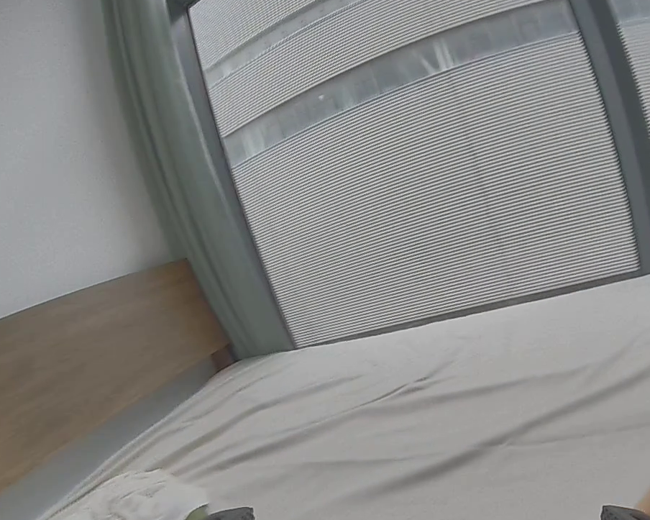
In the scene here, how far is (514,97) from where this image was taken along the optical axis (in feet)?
3.37

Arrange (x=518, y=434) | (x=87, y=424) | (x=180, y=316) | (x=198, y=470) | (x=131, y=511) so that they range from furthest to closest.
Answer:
(x=180, y=316)
(x=87, y=424)
(x=198, y=470)
(x=131, y=511)
(x=518, y=434)

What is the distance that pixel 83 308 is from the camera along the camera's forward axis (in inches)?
44.66

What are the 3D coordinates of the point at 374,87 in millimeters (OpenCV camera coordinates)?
(146, -587, 1234)

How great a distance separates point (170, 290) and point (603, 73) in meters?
1.62

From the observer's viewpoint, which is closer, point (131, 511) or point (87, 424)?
point (131, 511)

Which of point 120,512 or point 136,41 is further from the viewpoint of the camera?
point 136,41

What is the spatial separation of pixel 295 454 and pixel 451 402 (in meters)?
0.29

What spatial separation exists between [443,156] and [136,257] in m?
1.19

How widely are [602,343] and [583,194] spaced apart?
2.046 ft

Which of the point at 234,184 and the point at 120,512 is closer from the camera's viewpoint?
the point at 120,512

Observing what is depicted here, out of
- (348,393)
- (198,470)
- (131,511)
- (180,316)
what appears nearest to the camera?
(131,511)

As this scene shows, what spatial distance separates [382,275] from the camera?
131.7cm

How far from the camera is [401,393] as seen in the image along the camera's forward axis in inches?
27.41

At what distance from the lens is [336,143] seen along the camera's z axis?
1334 millimetres

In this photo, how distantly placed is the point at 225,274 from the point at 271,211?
0.30 m

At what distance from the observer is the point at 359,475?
482 millimetres

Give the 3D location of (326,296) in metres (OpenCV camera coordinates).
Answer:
(0.002, 0.138, 1.442)

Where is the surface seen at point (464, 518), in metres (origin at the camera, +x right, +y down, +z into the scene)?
(0.139, 0.278, 0.322)

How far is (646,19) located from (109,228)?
1.88 metres

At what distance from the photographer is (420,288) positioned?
4.120 feet

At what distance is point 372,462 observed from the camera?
503 mm

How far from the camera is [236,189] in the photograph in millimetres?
1577
